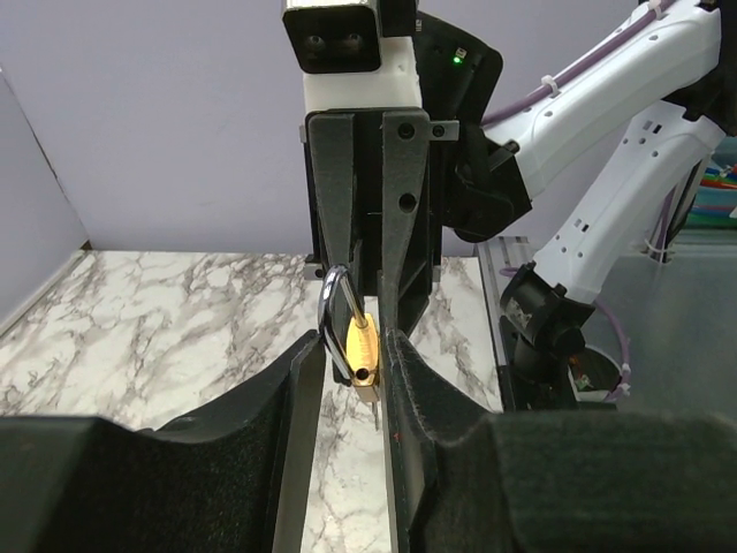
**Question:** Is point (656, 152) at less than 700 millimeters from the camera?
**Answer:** yes

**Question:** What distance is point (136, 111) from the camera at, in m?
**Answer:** approx. 0.716 meters

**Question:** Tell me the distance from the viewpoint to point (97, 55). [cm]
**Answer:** approx. 66.9 centimeters

